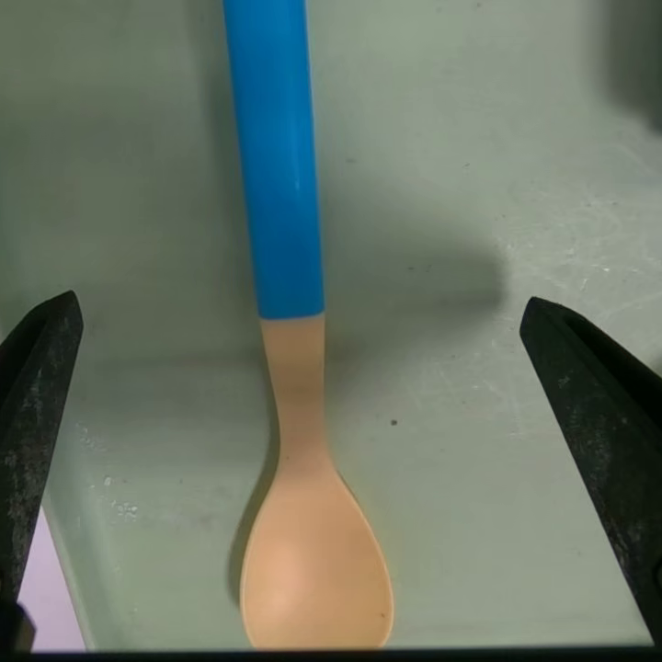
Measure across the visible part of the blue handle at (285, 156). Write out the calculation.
True span ≈ 1.4 cm
Edge pixels: (241, 160), (313, 154)
Apparent span = sqrt((313 - 241)^2 + (160 - 154)^2) = 72 px
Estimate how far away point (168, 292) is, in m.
0.138
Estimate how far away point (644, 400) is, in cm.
9.0
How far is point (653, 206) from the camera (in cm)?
12.8
